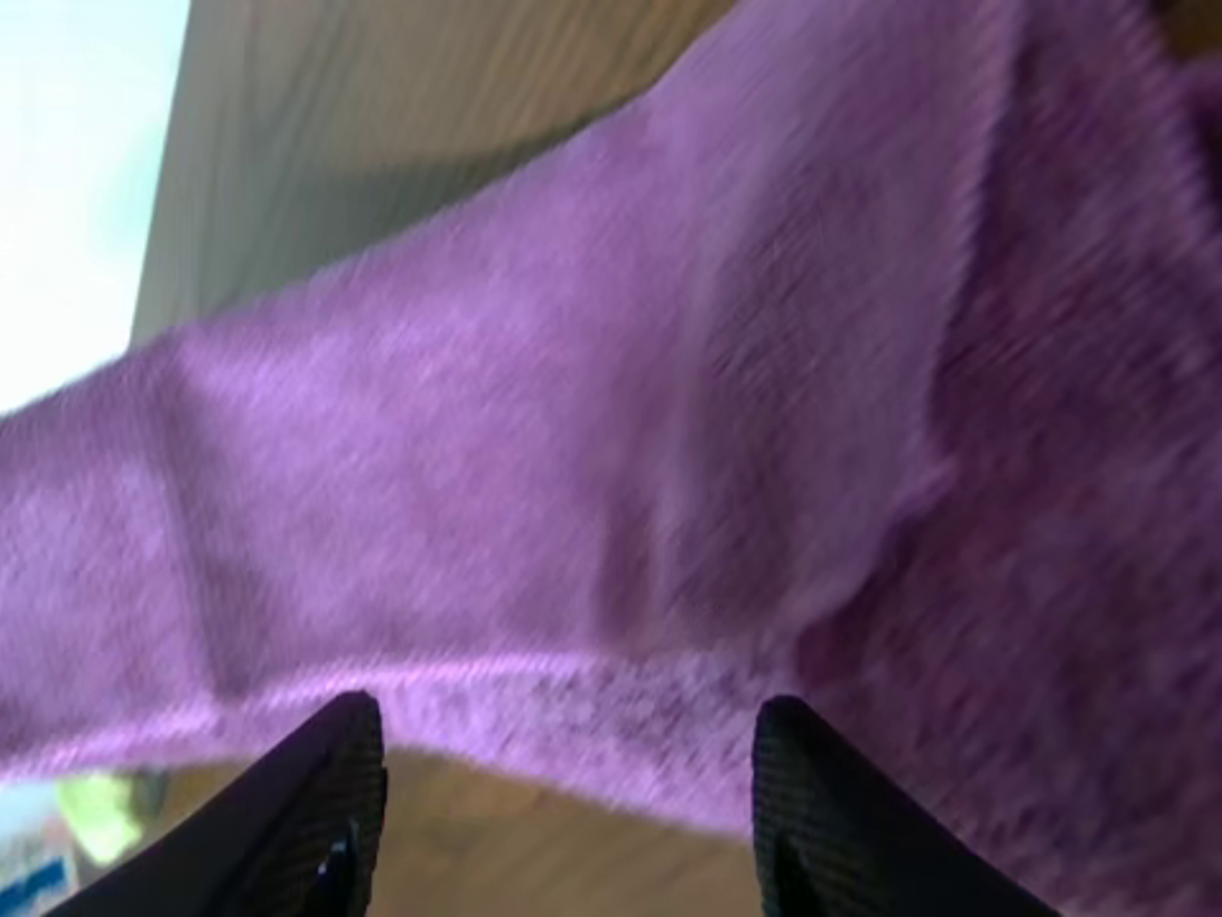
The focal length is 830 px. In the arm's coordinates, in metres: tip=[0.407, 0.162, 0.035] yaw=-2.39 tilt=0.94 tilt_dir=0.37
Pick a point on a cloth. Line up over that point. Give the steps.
Cloth: at (851, 406)
Going straight down, the gripper lands at: (780, 676)
Error right in the image ≈ 0.007 m
Error up in the image ≈ 0.038 m
Image right, in the arm's axes = (cos(yaw), sin(yaw)) = (cos(-2.39), sin(-2.39)) = (-0.731, -0.683)
Image up, in the arm's axes = (-sin(yaw), cos(yaw)) = (0.683, -0.731)
Move = error right * image right + error up * image up = 0.007 * (-0.731, -0.683) + 0.038 * (0.683, -0.731) = (0.021, -0.033) m
Target = tip + move = (0.407, 0.162) + (0.021, -0.033) = (0.428, 0.129) m
Distance to move = sqrt(0.021^2 + (-0.033)^2) = 0.039 m
Lined up before the move (within 0.02 m)? 0.039 >= 0.02, so no
